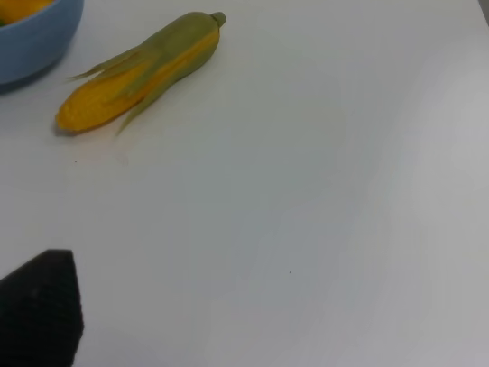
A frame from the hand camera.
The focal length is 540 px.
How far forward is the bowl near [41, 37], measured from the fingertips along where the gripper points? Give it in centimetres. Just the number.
38.3
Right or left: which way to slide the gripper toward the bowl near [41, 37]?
left
